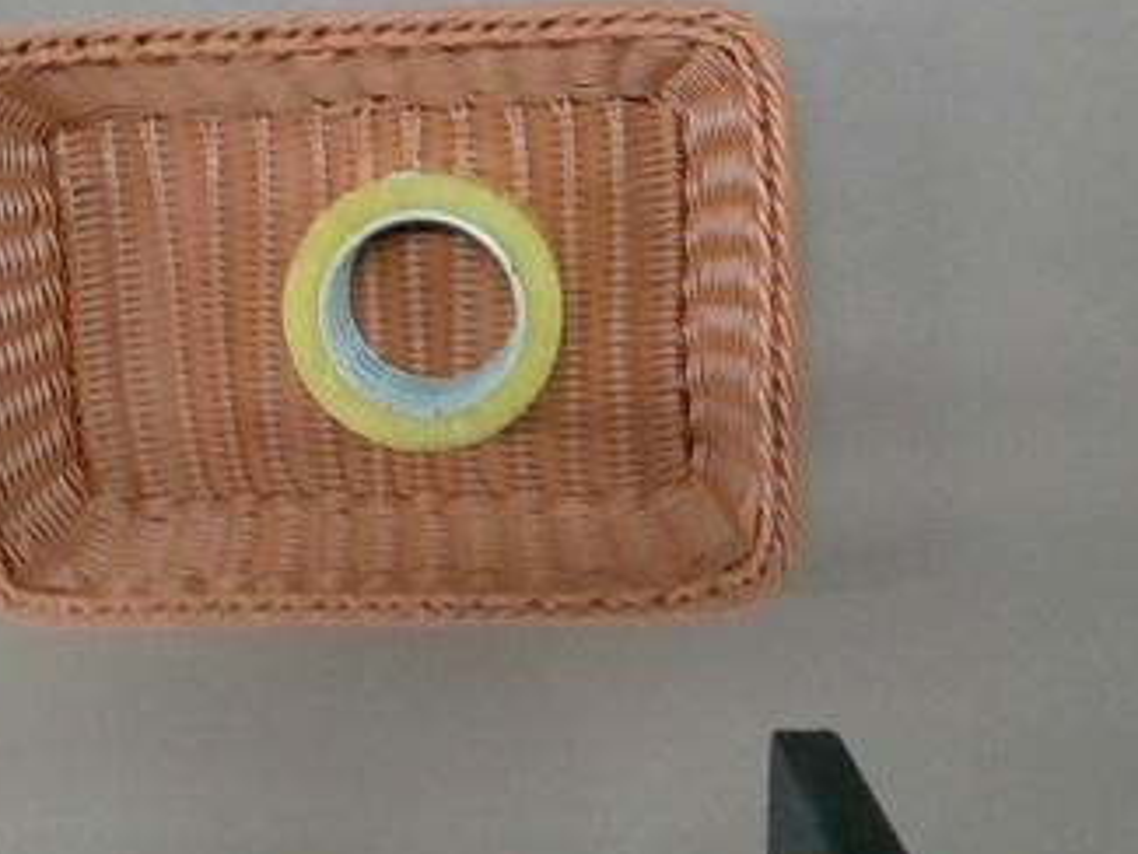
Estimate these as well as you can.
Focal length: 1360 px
When grasped by the same hand, would the brown basket seen at column 124, row 180 stick out further from the fingers than the tape?
=> Yes.
If I'm setting the tape down, will it need less room than the brown basket seen at column 124, row 180?
=> Yes.
